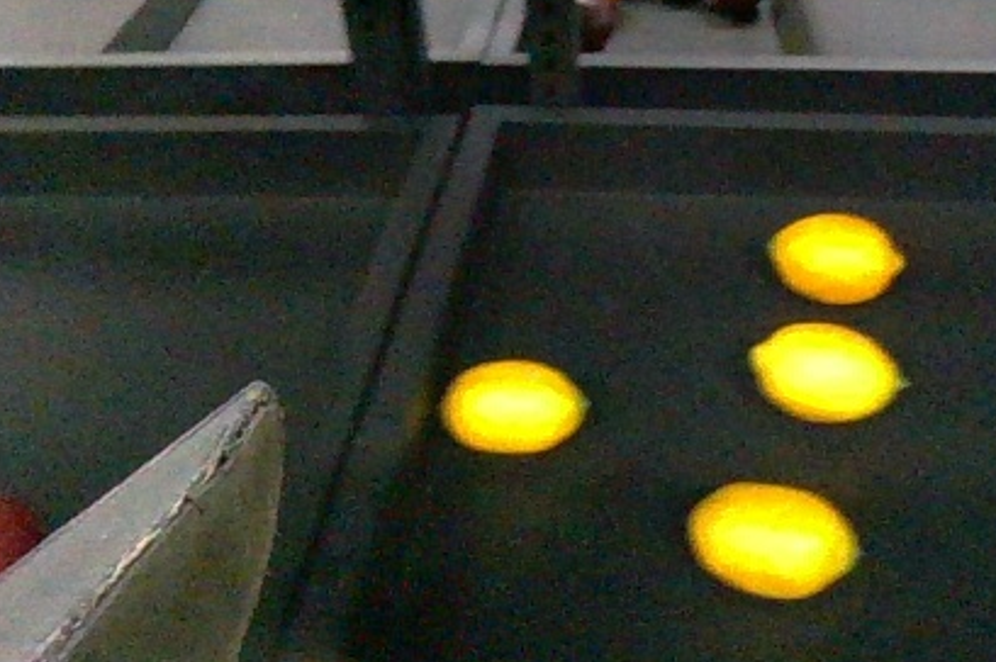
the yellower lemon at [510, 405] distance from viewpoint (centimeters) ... 60.2
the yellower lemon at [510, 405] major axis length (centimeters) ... 9.1
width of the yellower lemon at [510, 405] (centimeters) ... 6.0
